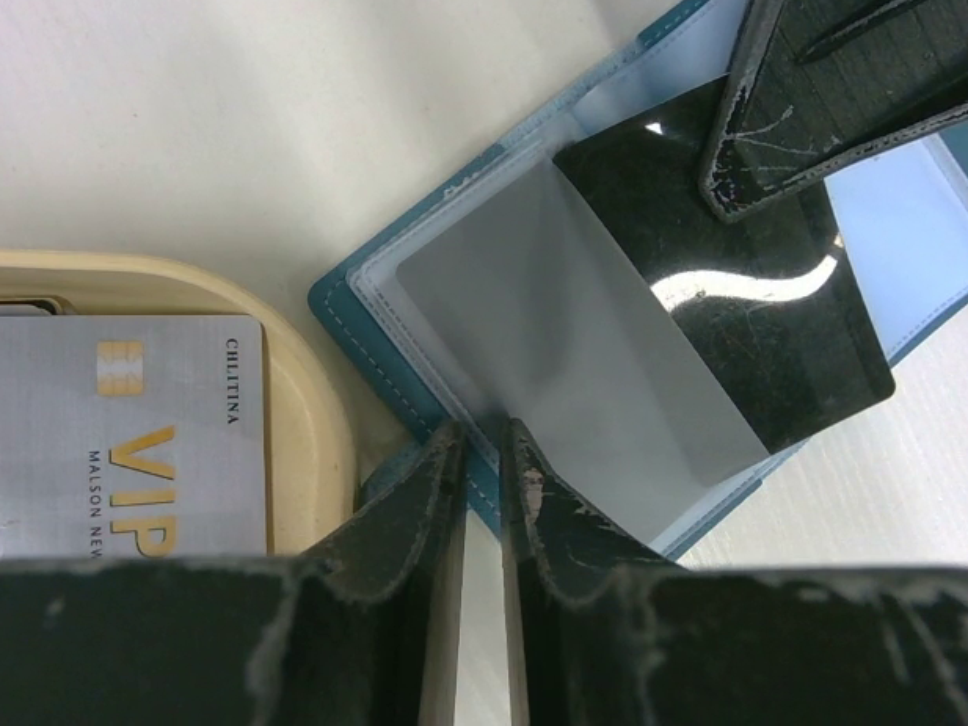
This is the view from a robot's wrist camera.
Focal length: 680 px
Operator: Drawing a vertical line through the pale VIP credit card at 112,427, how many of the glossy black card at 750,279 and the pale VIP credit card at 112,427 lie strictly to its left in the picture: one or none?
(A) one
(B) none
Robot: (B)
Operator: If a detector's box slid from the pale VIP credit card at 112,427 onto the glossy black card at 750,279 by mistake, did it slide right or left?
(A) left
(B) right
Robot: (B)
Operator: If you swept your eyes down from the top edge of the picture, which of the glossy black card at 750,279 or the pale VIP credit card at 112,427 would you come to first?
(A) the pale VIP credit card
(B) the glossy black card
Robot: (B)
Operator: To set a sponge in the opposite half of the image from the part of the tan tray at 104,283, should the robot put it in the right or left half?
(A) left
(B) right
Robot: (B)
